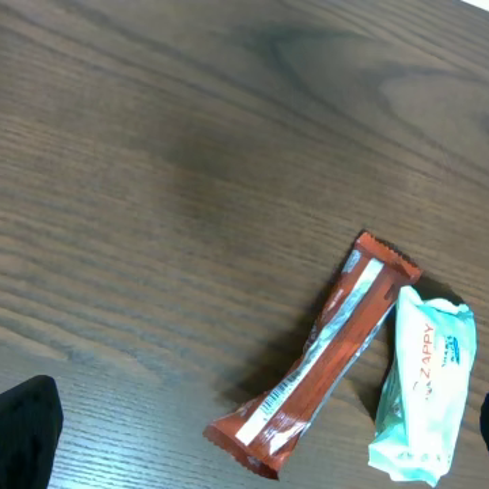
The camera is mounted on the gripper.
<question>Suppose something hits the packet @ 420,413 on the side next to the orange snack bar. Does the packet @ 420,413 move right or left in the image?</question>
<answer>right</answer>
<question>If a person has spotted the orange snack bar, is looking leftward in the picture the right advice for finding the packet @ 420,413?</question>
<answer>no</answer>
